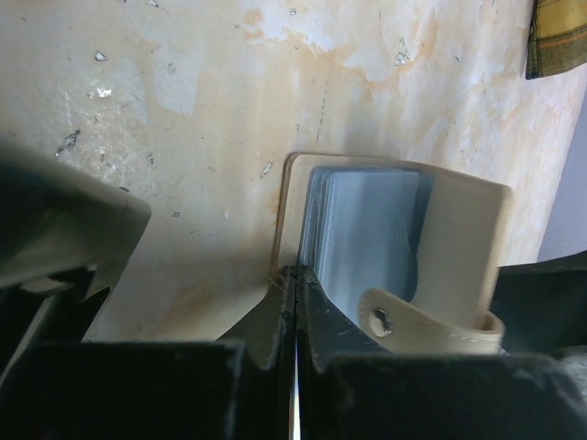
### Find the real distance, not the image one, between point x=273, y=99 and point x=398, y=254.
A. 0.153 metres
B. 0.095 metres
B

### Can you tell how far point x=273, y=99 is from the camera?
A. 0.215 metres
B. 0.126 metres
B

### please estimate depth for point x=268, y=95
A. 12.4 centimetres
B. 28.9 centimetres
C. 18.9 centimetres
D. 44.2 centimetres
A

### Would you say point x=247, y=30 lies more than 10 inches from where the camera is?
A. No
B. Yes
A

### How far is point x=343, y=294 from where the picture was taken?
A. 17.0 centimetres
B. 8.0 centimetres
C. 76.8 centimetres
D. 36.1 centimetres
A

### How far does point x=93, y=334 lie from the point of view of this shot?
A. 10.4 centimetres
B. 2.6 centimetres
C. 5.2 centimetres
A

